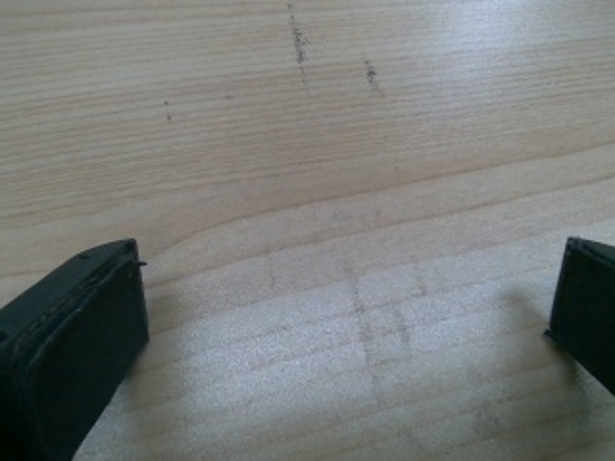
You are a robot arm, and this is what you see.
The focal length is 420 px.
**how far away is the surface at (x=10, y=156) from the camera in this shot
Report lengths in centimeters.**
Roughly 11.5 centimeters.

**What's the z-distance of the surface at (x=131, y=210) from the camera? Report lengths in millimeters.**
Roughly 108 millimeters.

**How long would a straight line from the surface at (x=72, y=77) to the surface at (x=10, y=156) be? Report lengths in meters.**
Roughly 0.032 meters.

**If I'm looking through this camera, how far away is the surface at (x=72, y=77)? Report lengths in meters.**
Roughly 0.129 meters.

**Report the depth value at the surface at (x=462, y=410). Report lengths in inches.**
Roughly 3.4 inches.

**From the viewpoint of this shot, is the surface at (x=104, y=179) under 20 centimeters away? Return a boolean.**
True

